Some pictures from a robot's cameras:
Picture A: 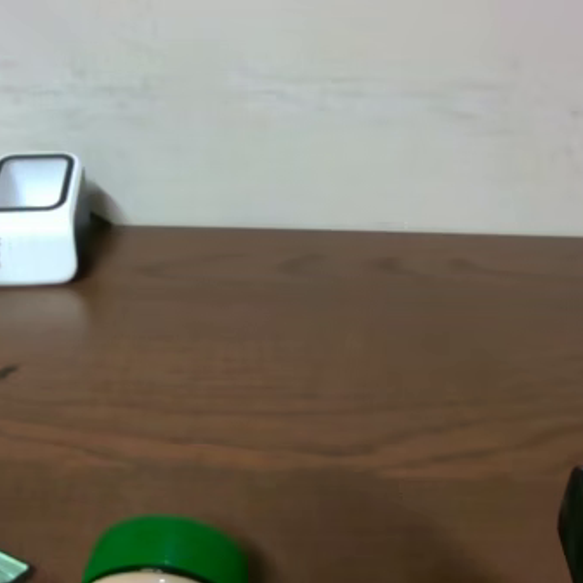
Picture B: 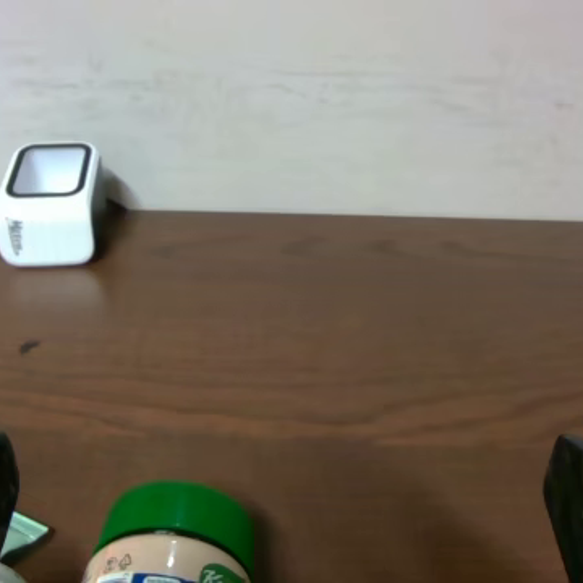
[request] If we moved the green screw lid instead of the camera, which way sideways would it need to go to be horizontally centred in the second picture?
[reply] right
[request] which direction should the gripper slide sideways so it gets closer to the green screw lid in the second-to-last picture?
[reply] left
